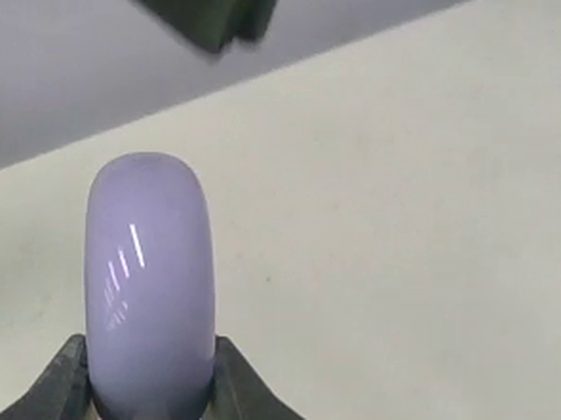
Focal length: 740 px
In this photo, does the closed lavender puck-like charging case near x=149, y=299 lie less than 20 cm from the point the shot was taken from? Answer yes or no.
yes
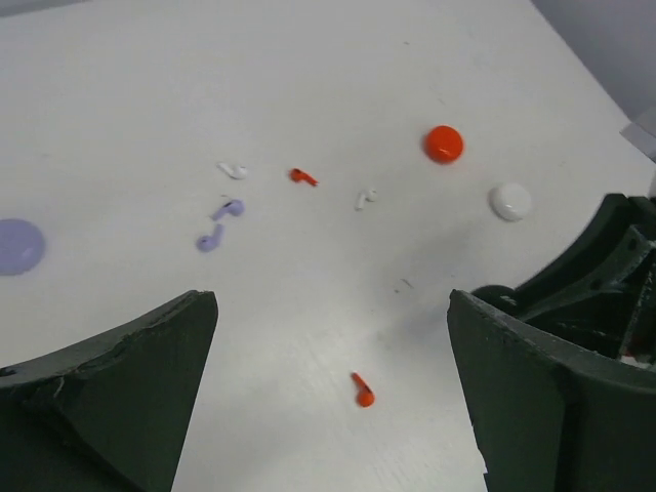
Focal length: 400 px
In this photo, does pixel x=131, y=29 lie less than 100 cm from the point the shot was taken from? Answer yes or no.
yes
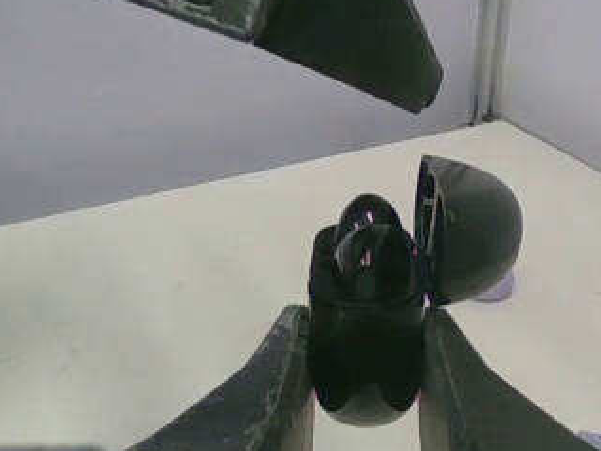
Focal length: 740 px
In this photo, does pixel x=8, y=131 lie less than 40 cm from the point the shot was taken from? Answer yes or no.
no
